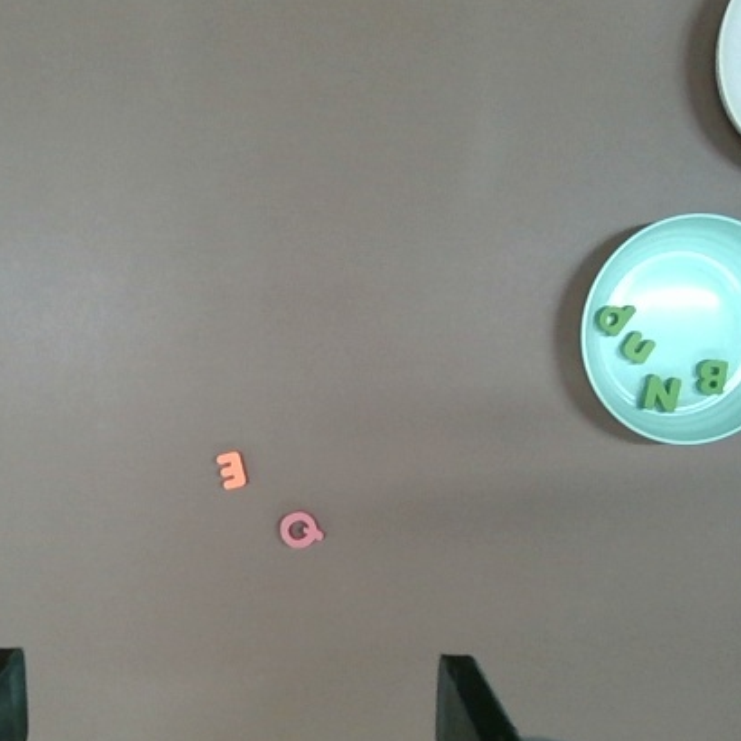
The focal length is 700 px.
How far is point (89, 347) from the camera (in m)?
0.615
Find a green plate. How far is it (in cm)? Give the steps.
Location: (694, 308)
Edges: (693, 215), (693, 443)
Size in pixels = 443 - 215 = 228 px
Actual size ≈ 19.8 cm
Distance from the camera = focal length · actual size / size in pixels = 700 · 19.8 / 228 = 60.8 cm
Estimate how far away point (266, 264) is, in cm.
61.1
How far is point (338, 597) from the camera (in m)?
0.647
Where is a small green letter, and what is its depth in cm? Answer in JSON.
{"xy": [609, 317], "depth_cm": 61.4}
